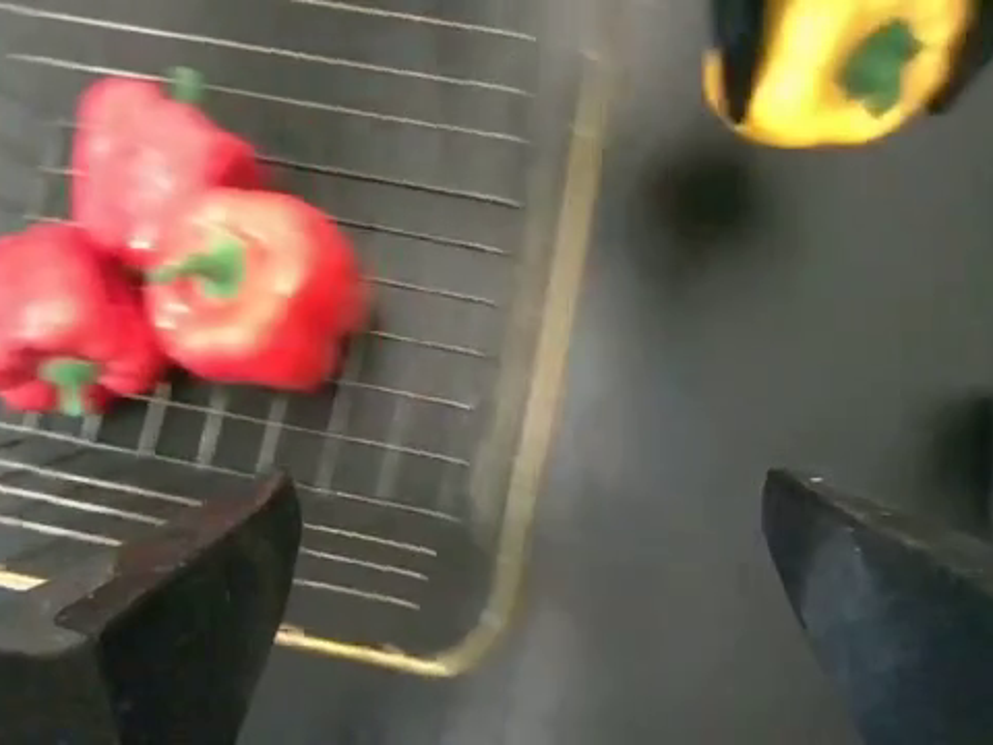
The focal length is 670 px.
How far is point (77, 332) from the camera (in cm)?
26.5
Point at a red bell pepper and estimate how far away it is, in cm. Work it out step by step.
Location: (48, 334)
Opposite edges: (8, 236), (76, 413)
Size in pixels = sqrt((76 - 8)^2 + (413 - 236)^2) = 190 px
Actual size: about 7.8 cm
Distance from the camera = focal length * actual size / size in pixels = 670 * 7.8 / 190 = 27.5 cm
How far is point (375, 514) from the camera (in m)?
0.308
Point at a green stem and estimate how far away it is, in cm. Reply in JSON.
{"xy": [71, 373], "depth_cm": 27.6}
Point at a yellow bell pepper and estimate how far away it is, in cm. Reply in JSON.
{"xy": [857, 54], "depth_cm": 22.7}
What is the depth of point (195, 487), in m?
0.311
